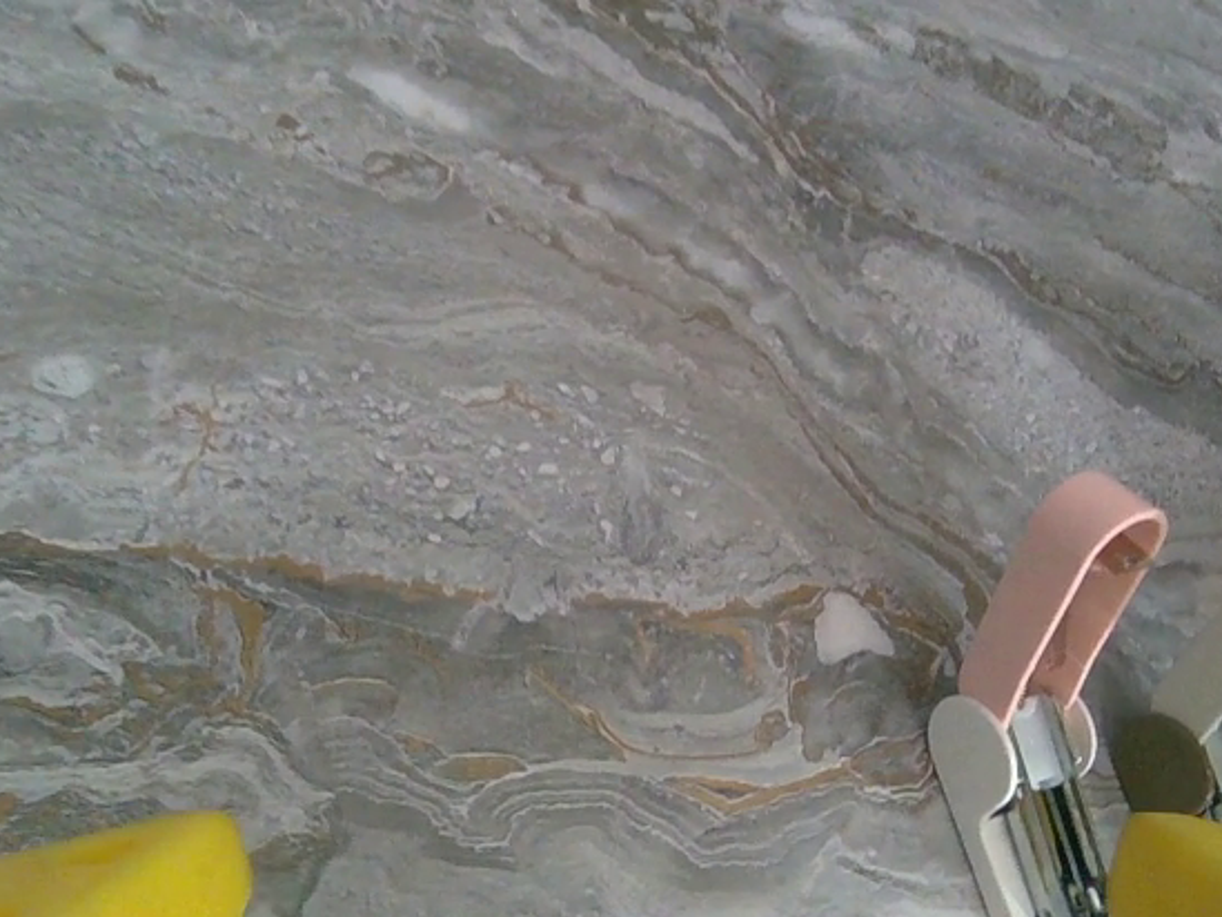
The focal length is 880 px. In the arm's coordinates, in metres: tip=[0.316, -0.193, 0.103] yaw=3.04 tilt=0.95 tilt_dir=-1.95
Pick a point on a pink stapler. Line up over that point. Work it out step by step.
Pink stapler: pixel (1013, 740)
Going straight down, the gripper lands at: (520, 905)
Gap right in the image ≈ 0.102 m
Gap up in the image ≈ 0.035 m
Image right, in the arm's axes = (cos(yaw), sin(yaw)) = (cos(3.04), sin(3.04)) = (-0.995, 0.101)
Image up, in the arm's axes = (-sin(yaw), cos(yaw)) = (-0.101, -0.995)
Move = gap right × image right + gap up × image up = 0.102 × (-0.995, 0.101) + 0.035 × (-0.101, -0.995) = (-0.105, -0.025) m
Goal = tip + move = (0.316, -0.193) + (-0.105, -0.025) = (0.211, -0.218) m
Length of the move = √((-0.105)² + (-0.025)²) = 0.108 m
Lined up before the move (within 0.02 m)? 0.108 ≥ 0.02, so no
